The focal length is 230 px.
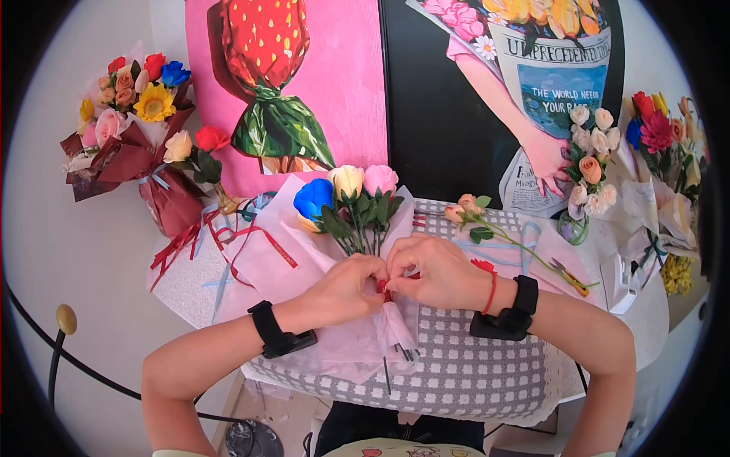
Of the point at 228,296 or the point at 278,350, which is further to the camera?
the point at 228,296

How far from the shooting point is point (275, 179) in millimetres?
471

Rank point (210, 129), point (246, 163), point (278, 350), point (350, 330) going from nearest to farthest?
1. point (278, 350)
2. point (350, 330)
3. point (210, 129)
4. point (246, 163)

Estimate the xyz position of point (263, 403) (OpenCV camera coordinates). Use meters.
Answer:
(-0.456, 0.846, 0.788)

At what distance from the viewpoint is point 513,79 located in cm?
25.2

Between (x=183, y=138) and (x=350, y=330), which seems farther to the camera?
(x=183, y=138)

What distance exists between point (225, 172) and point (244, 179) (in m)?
0.068

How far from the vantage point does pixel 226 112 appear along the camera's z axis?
39.2 cm

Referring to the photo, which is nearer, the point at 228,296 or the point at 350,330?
the point at 350,330

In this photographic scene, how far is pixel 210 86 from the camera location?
1.168 ft

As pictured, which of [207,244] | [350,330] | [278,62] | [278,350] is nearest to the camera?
[278,350]

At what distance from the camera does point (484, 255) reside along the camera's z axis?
33.7cm

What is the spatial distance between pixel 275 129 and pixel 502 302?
44.9 centimetres

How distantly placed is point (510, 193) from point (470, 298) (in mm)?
297

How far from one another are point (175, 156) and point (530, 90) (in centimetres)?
63.1

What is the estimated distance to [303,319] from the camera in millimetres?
205

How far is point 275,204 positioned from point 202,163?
0.190 meters

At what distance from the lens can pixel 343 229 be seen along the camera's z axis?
325 mm

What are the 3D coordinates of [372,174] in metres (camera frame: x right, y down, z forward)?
(0.020, -0.078, 0.367)

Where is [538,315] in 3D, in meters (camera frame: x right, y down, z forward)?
(0.161, 0.083, 0.154)

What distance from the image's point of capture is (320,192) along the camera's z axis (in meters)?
0.325

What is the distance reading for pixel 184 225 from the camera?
0.434m

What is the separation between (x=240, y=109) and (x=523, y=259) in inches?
23.22
